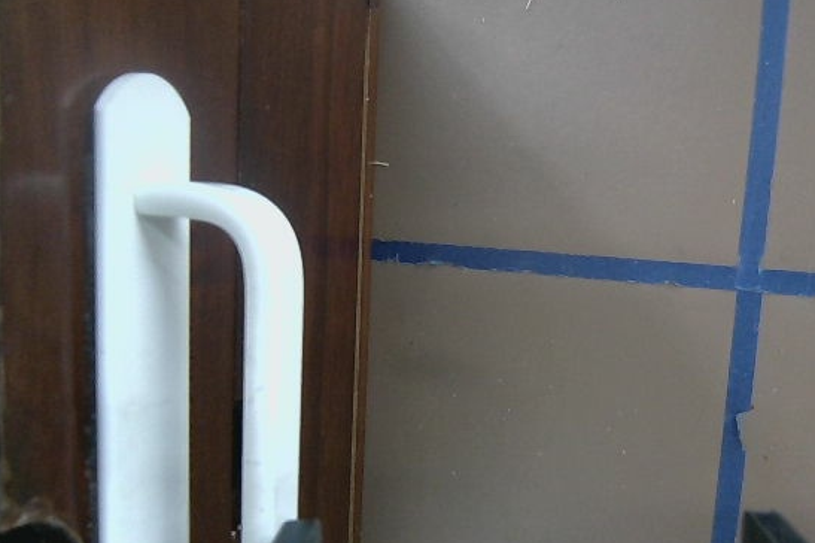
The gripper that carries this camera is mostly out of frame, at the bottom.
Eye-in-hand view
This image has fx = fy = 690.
Give the horizontal offset in the image from the fingertips to the white bar handle at pixel (146,196). [mm] left: 78
